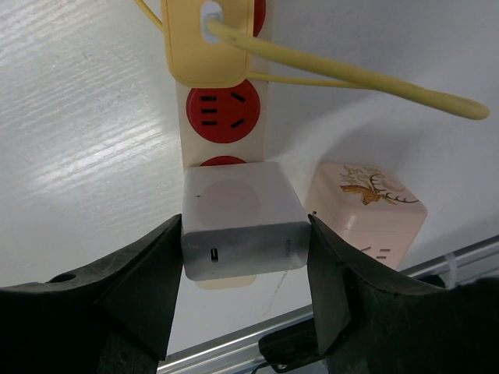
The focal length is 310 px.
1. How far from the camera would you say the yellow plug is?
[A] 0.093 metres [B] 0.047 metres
[A]
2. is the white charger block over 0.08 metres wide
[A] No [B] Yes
[A]
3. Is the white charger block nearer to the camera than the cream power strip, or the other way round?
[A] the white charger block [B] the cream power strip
[A]
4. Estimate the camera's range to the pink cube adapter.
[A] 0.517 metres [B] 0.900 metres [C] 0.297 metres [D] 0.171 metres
[D]
